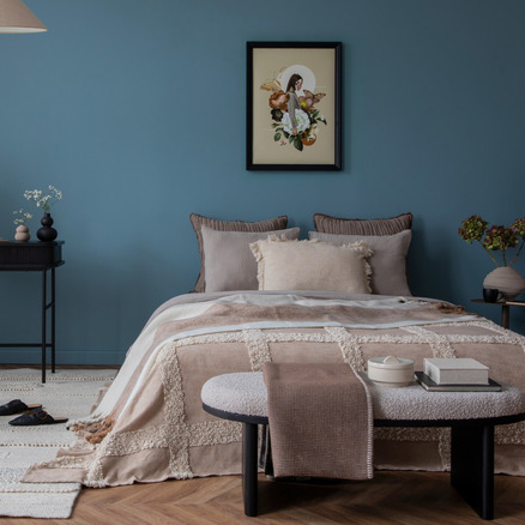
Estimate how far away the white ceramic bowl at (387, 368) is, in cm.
277.5
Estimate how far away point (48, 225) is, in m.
5.090
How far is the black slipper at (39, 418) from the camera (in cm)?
389.3
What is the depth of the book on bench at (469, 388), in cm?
269.9
